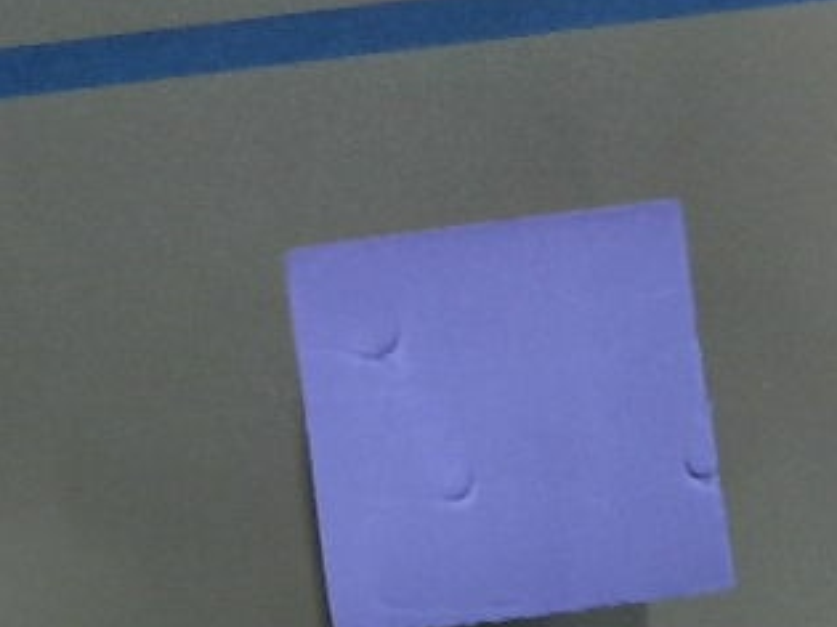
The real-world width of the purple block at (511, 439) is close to 6.0 cm.
